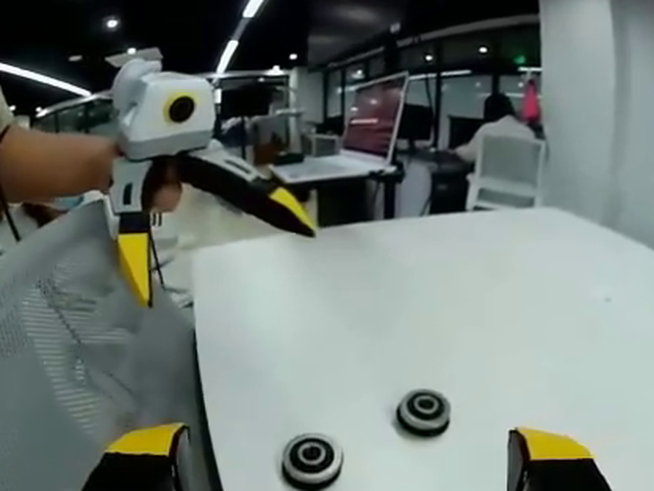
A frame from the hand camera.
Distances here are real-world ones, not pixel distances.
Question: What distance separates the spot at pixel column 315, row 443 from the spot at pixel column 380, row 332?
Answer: It's about 17.6 cm.

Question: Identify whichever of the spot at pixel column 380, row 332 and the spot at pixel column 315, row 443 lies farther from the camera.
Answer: The spot at pixel column 380, row 332 sits farther back.

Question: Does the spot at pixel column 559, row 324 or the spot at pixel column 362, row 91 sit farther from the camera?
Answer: It would be the spot at pixel column 362, row 91.

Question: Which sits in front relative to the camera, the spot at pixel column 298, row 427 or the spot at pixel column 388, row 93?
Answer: The spot at pixel column 298, row 427 is nearer the lens.

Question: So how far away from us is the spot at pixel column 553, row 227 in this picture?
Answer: Roughly 76.5 cm.

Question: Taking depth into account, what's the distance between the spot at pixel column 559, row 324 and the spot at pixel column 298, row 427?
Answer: About 35.5 cm apart.

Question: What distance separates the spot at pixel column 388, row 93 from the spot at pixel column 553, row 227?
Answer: Looks like 57.3 cm.

